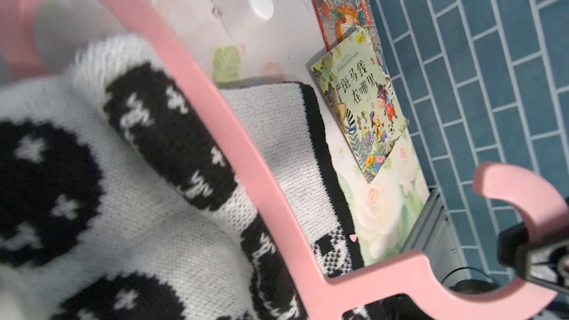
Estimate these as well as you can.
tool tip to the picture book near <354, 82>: 37 cm.
